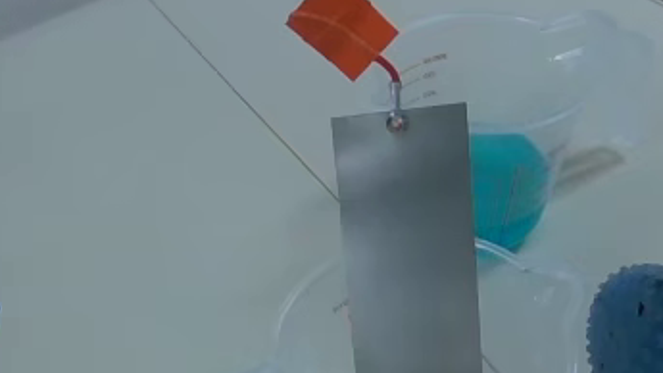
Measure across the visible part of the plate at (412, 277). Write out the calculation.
Physical size: about 4.5 cm
Edge pixels: (346, 296), (478, 286)
Size in the image = sqrt((478 - 346)^2 + (296 - 286)^2) = 132 px
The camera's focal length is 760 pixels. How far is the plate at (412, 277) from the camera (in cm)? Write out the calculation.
Distance from the camera = focal length * physical size / size in the image = 760 * 4.5 / 132 = 25.9 cm
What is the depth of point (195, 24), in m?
0.543
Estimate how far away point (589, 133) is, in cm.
39.6
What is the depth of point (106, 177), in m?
0.452
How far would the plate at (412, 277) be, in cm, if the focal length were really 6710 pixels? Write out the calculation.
Distance from the camera = focal length * physical size / size in the image = 6710 * 4.5 / 132 = 228.8 cm
